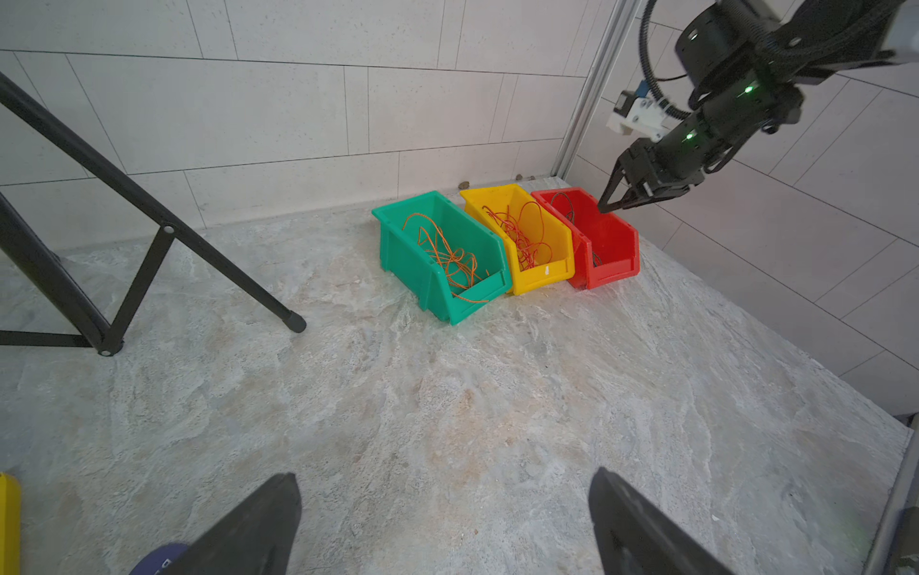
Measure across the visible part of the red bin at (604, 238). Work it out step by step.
Actual span: about 18.3 cm
Opposite edges: (573, 187), (613, 281)
Apparent span = sqrt((613 - 573)^2 + (281 - 187)^2) = 102 px
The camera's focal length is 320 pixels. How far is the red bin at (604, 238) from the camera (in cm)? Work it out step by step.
Depth = focal length * actual span / apparent span = 320 * 18.3 / 102 = 57.4 cm
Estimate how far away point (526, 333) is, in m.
0.436
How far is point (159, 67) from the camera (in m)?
0.374
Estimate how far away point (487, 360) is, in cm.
39.7
